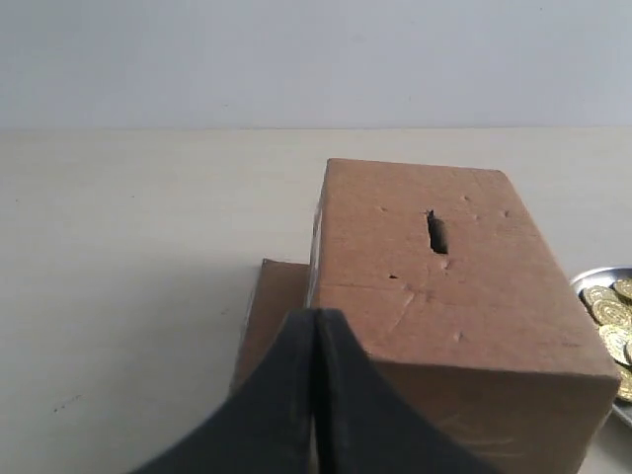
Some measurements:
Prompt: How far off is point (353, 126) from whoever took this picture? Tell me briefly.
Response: The camera is 684 millimeters from point (353, 126).

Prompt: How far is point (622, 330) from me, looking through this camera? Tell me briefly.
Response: 369 millimeters.

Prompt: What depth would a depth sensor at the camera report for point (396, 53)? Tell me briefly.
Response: Around 634 millimeters.

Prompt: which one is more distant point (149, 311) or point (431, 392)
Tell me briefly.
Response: It would be point (149, 311).

